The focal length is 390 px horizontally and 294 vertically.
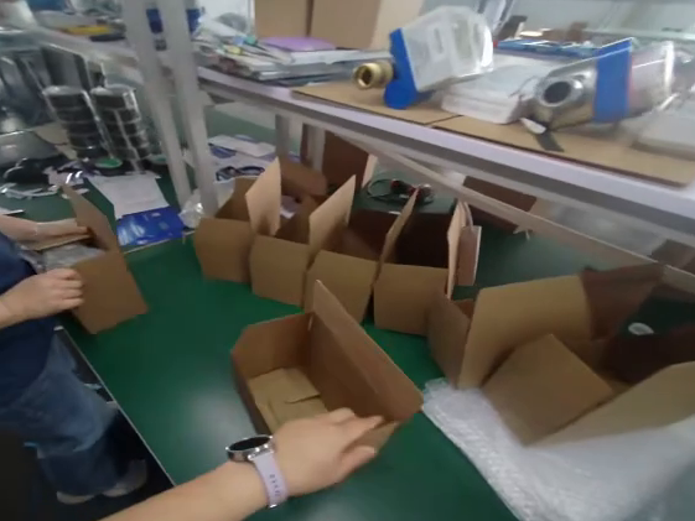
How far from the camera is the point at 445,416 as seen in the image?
0.583 m

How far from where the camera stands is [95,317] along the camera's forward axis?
61.7 centimetres

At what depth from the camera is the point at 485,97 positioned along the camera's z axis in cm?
49.4

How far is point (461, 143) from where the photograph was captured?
1.418 feet

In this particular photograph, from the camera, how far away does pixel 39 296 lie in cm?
48.1

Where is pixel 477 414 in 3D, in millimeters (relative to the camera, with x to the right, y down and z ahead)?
(194, 310, 591)

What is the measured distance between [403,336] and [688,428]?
432 millimetres

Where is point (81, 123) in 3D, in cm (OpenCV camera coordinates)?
(-82.5, -56.4, 114.9)

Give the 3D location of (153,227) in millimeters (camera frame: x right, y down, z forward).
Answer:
(-525, -119, 999)

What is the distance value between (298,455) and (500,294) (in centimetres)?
33.2

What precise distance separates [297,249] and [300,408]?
1.123 ft

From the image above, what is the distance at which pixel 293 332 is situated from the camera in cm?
55.5

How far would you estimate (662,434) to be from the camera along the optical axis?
1.959ft

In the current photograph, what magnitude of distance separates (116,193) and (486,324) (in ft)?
3.647

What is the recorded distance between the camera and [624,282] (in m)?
0.524

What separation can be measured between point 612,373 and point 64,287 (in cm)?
104.9

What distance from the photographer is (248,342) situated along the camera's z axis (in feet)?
1.685
